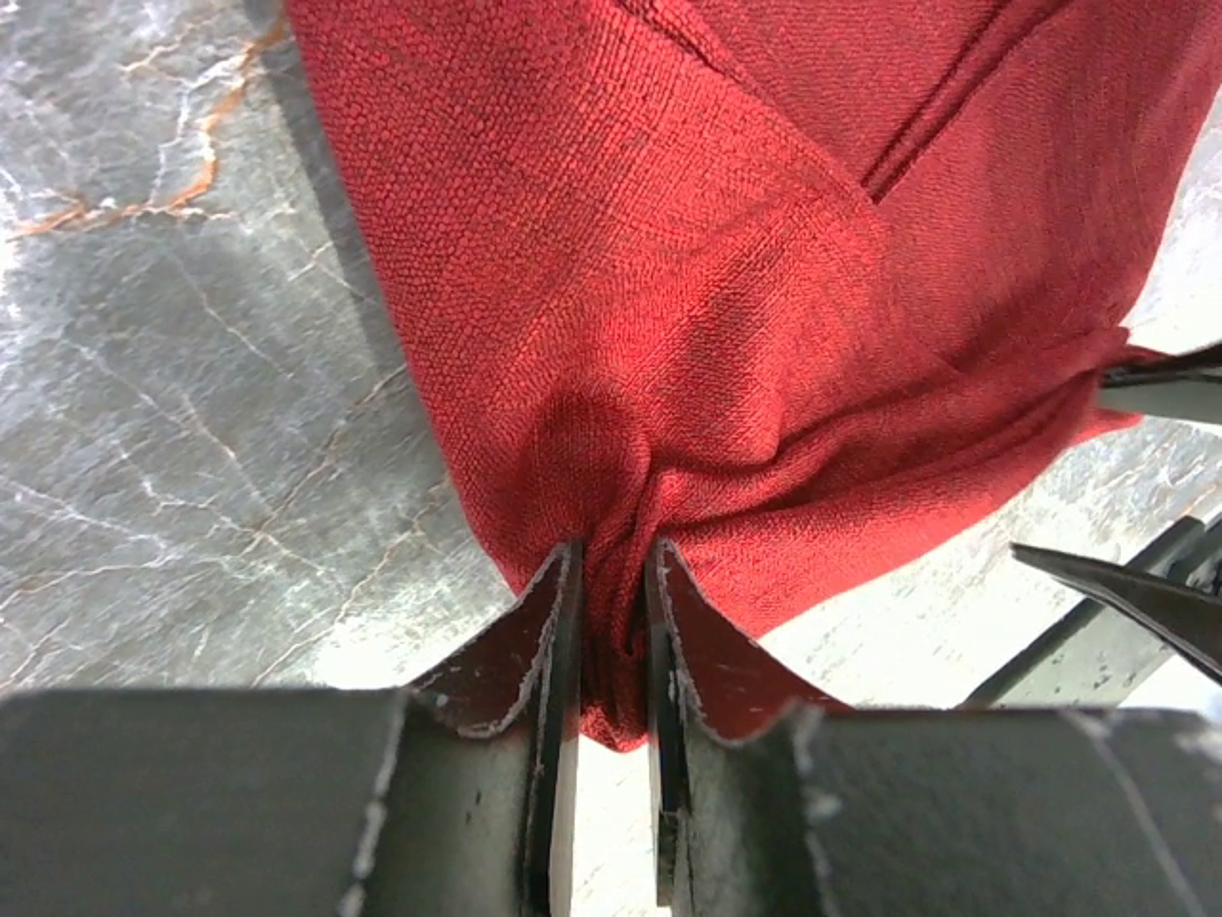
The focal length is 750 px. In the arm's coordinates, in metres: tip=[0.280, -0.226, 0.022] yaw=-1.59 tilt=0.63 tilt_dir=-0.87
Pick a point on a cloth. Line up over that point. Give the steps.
Cloth: pixel (766, 281)
Going straight down, the gripper lands at: (613, 554)
Error right in the picture ≈ 0.037 m
Error up in the picture ≈ 0.049 m
Picture right, in the arm's axes = (cos(yaw), sin(yaw)) = (cos(-1.59), sin(-1.59)) = (-0.019, -1.000)
Picture up, in the arm's axes = (-sin(yaw), cos(yaw)) = (1.000, -0.019)
Move = error right × picture right + error up × picture up = 0.037 × (-0.019, -1.000) + 0.049 × (1.000, -0.019) = (0.048, -0.038) m
New position = tip + move = (0.280, -0.226) + (0.048, -0.038) = (0.328, -0.264) m
Length of the move = √(0.048² + (-0.038)²) = 0.061 m
Lined up already (within 0.02 m)? 0.061 ≥ 0.02, so no
